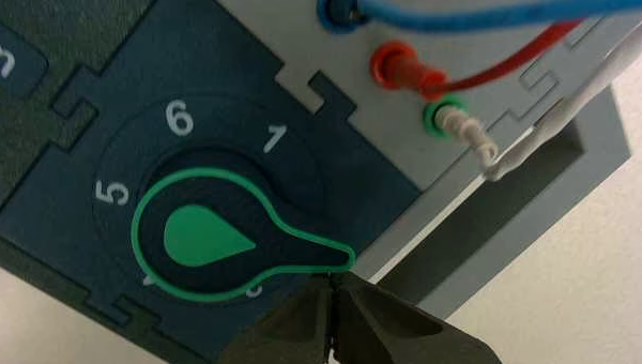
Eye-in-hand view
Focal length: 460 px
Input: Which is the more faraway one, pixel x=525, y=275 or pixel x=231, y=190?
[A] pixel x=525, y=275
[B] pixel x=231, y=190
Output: A
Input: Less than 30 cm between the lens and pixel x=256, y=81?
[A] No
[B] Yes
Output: B
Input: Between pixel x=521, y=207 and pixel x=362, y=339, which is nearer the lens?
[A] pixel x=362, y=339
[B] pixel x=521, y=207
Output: A
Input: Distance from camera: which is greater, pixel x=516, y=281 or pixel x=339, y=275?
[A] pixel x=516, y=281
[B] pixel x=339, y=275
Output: A
